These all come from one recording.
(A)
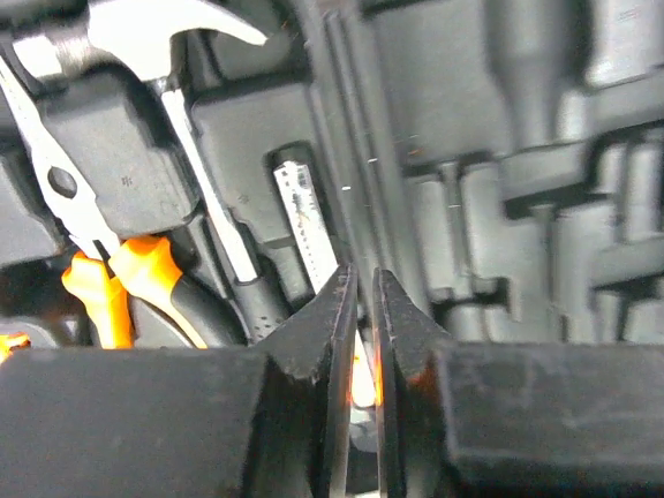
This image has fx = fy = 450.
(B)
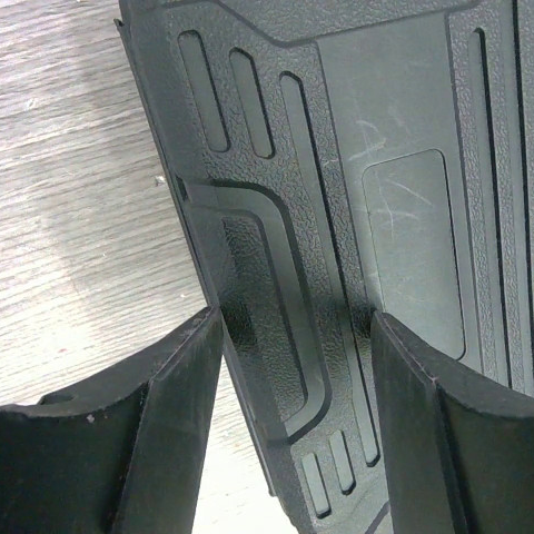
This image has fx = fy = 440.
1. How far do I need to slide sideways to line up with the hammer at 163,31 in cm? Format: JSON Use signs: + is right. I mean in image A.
{"right_cm": -6.0}
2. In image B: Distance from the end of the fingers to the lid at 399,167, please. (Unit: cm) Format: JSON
{"answer_cm": 6.1}
